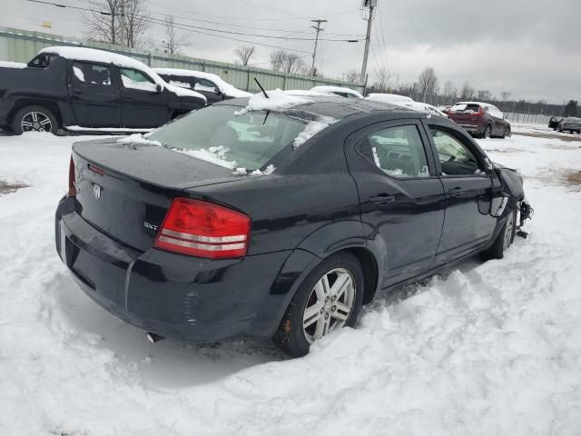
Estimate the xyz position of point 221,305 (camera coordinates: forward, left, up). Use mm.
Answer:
(2227, 336, -424)

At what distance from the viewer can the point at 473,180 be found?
3865 mm

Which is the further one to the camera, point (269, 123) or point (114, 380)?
point (269, 123)

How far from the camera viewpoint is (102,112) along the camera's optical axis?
30.4 ft

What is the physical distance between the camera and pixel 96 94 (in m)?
9.12

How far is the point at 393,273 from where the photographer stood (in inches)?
125

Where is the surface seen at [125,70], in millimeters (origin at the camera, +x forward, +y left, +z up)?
(9602, 3436, 3077)

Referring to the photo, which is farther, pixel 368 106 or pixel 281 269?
pixel 368 106

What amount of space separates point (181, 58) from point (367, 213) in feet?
69.8

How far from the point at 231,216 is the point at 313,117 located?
108 centimetres

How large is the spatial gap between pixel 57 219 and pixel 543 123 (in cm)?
6633

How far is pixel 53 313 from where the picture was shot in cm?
288

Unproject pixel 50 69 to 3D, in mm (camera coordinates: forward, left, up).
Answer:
(8711, 4543, 2808)

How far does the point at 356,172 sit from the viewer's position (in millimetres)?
2812

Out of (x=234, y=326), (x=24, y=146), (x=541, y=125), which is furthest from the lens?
(x=541, y=125)

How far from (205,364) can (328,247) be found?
38.7 inches

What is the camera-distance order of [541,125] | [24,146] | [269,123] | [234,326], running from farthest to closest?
[541,125] > [24,146] > [269,123] > [234,326]

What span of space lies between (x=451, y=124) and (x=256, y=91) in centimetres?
2207

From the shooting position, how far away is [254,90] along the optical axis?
2480 centimetres

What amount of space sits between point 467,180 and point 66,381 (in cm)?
319

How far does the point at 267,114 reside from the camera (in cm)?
308

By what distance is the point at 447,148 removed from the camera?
152 inches
